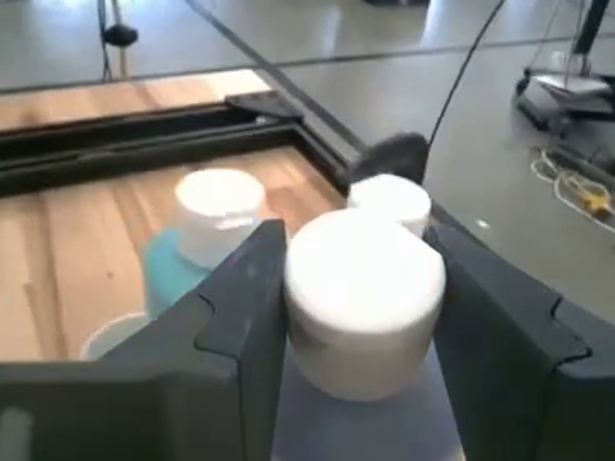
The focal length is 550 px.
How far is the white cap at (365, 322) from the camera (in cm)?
9.3
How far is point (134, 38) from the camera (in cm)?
103.3
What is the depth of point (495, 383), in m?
0.074
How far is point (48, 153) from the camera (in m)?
0.459
